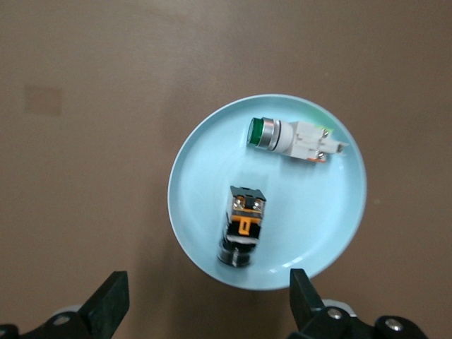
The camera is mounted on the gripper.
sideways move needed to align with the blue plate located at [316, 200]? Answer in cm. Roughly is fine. Just about 10 cm right.
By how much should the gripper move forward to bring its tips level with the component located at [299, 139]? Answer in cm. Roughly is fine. Something like 7 cm.
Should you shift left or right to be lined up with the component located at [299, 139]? Right, that's it.
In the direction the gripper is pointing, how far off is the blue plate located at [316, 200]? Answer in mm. Still 107 mm.
